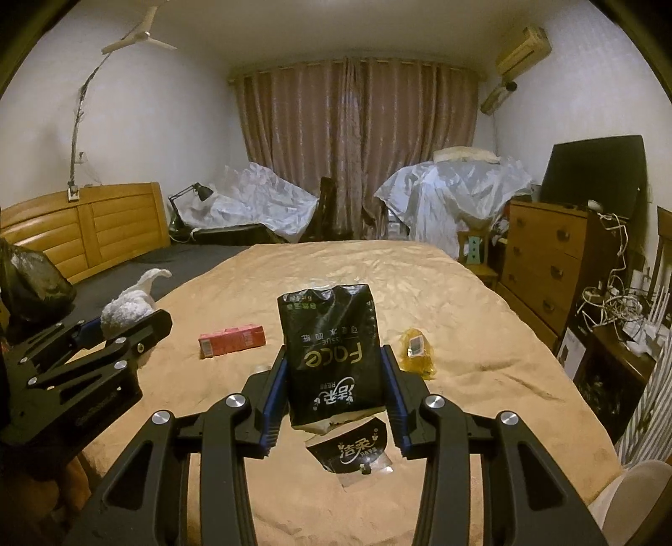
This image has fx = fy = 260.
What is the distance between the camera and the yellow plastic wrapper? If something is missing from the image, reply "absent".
38.5cm
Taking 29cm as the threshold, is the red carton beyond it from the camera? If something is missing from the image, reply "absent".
yep
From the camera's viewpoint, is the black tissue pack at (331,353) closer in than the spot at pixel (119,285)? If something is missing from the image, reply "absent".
yep
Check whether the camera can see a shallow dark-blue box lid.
nope
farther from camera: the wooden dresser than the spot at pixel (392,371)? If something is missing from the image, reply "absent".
yep
